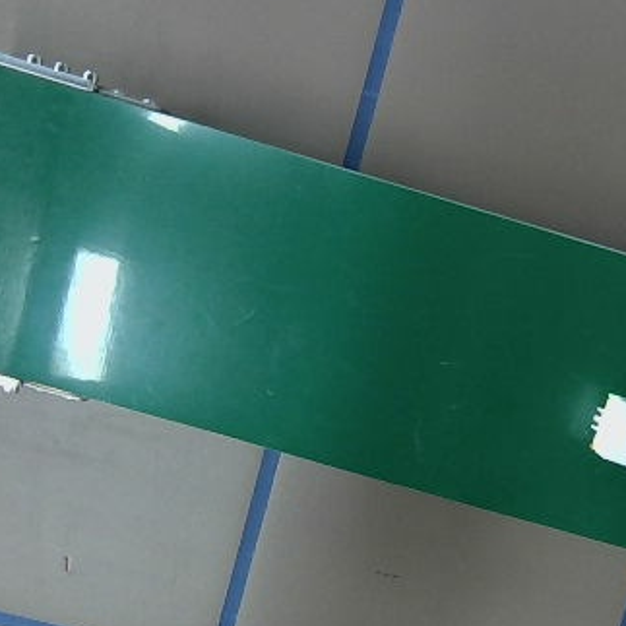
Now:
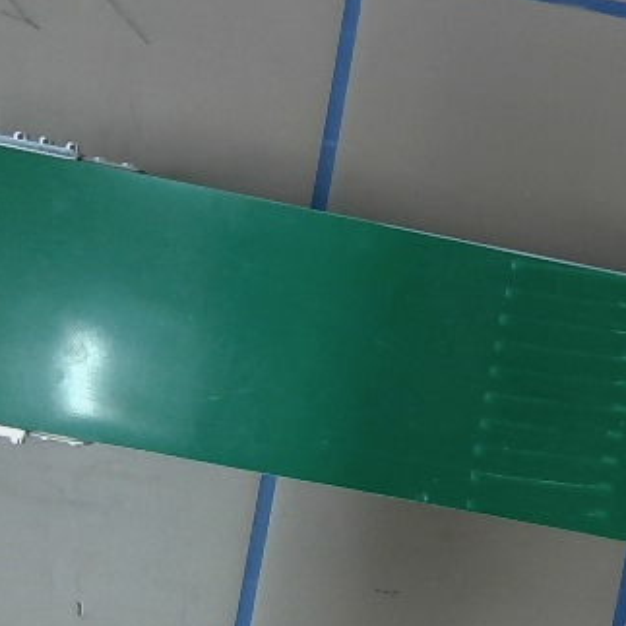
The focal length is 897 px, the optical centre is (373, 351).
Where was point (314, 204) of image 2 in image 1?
[347, 161]
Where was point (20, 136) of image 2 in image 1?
[34, 60]
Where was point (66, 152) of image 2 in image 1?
[83, 81]
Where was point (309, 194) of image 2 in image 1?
[342, 150]
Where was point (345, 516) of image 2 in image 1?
[351, 494]
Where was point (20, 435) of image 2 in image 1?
[13, 384]
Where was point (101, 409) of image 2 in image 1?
[100, 366]
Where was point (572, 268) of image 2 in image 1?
[622, 259]
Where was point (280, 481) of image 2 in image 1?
[282, 456]
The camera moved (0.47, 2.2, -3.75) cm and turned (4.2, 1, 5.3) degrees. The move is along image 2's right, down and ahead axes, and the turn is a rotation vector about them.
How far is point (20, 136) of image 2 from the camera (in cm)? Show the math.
Match in image 1: (34, 60)
Lens distortion: small
Without the rotation = (34, 60) rotated by (-4.2, -1, -5.3) degrees = (1, 162)
Parallax in y = 162 - 136 = 26 px
Pixels from centre = 162 - 351 = -189 px
Depth = (focal length · move down - pixels from centre · move ahead) / parallax = (897 · 2.2 - (-189) · (-3.75)) / 26 = (1973.4 - 708.75) / 26 = 1264.65 / 26 = 48.6 cm
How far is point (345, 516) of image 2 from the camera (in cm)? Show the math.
Match in image 1: (351, 494)
Lens distortion: small
Without the rotation = (351, 494) rotated by (-4.2, -1, -5.3) degrees = (351, 565)
Parallax in y = 565 - 516 = 49 px
Pixels from centre = 565 - 351 = 214 px
Depth = (focal length · move down - pixels from centre · move ahead) / parallax = (897 · 2.2 - 214 · (-3.75)) / 49 = (1973.4 - (-802.5)) / 49 = 2775.9 / 49 = 56.7 cm
